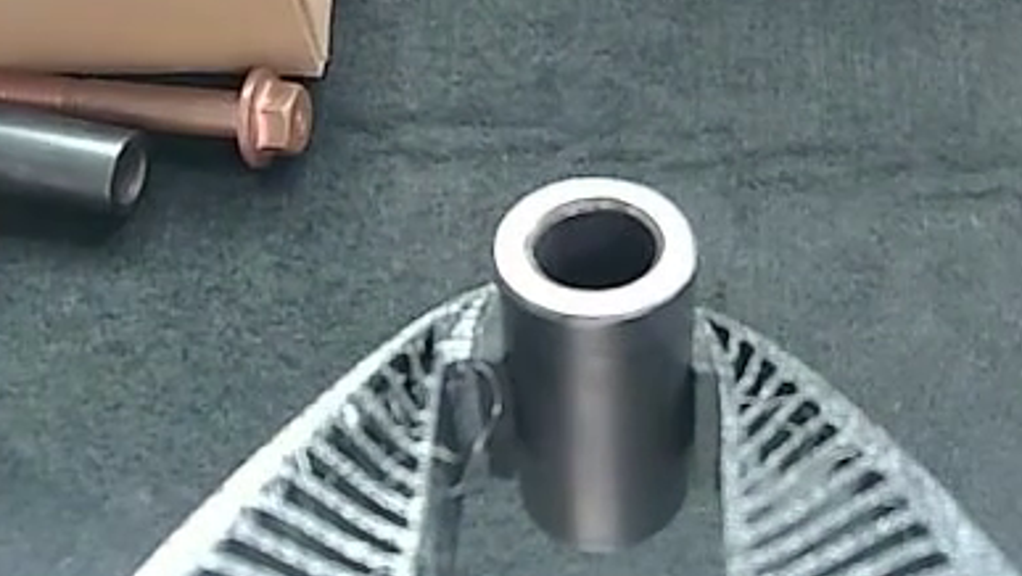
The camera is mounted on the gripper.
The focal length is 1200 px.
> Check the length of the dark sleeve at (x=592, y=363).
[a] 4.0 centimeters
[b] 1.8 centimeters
a
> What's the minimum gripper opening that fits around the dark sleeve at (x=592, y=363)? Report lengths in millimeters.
19 millimeters.
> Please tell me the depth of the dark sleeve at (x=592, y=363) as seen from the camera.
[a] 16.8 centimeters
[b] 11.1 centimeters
b
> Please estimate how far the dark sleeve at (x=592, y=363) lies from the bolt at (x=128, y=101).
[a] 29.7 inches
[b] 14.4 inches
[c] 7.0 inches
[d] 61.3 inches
c
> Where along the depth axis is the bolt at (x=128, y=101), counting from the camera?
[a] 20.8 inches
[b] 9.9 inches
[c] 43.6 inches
b
